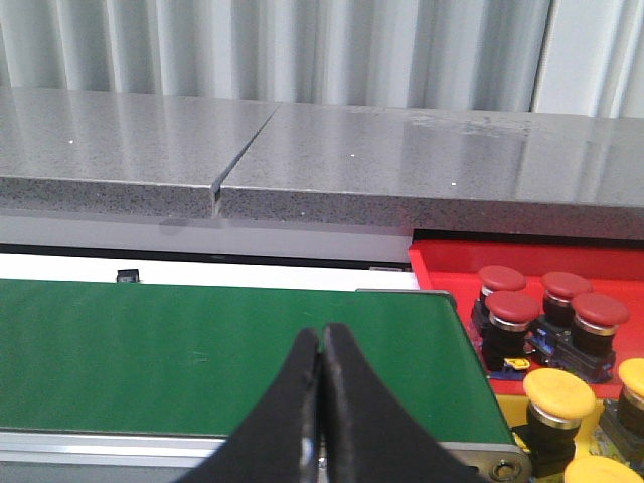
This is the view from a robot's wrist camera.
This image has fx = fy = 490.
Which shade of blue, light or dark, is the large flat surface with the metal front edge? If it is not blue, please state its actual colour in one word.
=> Green
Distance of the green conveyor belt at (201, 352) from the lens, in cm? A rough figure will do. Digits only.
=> 31
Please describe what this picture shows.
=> The picture shows a flat green surface resembling a conveyor belt with a metal edge, beside red and yellow areas holding dark cylindrical objects with coloured tops, in front of grey speckled slabs and a pale corrugated wall.
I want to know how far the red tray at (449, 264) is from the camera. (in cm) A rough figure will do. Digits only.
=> 56
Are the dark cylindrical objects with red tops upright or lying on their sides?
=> They are upright.
